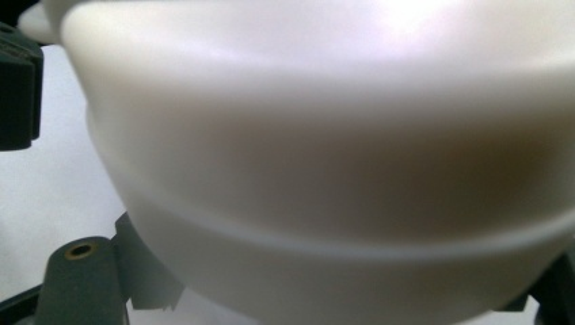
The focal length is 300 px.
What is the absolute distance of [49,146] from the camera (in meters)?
0.20

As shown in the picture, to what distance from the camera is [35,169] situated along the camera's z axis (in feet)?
0.59

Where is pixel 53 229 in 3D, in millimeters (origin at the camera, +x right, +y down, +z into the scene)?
(-117, 34, 147)

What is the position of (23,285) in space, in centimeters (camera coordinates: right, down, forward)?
(-11.3, 5.3, 12.6)

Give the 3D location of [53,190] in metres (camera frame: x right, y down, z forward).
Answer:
(-0.133, 0.016, 0.166)

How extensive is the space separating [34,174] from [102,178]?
0.04 m

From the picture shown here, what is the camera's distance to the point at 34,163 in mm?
183

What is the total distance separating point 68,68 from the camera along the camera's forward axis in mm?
287

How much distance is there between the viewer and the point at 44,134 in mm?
205

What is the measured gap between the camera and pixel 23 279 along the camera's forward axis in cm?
12.8

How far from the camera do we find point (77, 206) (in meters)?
0.16

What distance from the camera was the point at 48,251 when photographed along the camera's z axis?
0.14 m

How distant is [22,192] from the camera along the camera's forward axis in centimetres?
16.5

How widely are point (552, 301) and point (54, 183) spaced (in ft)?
0.71
